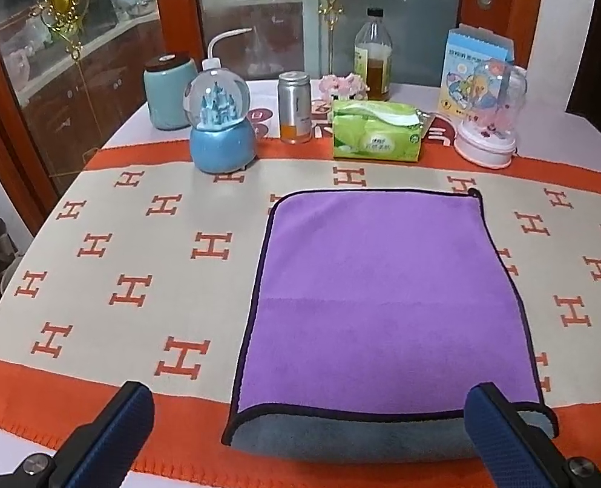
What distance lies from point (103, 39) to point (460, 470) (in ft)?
3.81

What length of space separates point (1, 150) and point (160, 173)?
0.94m

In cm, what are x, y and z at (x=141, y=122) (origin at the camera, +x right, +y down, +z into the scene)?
(-33.7, -26.5, 71.5)

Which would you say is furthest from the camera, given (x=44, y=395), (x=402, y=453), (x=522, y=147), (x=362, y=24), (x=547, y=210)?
(x=362, y=24)

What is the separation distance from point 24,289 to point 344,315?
16.82 inches

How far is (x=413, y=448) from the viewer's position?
0.26m

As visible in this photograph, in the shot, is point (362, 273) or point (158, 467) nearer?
point (158, 467)

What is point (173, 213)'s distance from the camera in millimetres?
493

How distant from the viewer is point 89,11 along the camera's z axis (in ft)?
2.40

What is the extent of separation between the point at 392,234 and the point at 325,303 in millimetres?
130

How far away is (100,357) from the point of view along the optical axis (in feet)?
1.11

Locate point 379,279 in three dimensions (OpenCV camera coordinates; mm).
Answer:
(84, 38, 393)

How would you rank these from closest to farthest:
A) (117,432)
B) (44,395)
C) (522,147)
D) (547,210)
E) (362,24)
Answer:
(117,432) < (44,395) < (547,210) < (522,147) < (362,24)

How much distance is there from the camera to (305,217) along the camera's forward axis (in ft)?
1.51

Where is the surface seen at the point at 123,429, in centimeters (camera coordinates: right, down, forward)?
(-5.0, 5.0, 8.6)

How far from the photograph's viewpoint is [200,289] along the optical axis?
1.306ft

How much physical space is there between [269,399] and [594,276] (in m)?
0.45

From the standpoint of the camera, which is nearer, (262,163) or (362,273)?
(362,273)

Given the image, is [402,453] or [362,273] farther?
[362,273]

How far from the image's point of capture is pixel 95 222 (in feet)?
1.62

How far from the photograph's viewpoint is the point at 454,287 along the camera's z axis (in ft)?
1.25

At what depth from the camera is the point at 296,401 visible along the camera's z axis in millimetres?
301

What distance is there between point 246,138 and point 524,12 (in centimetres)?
72.8
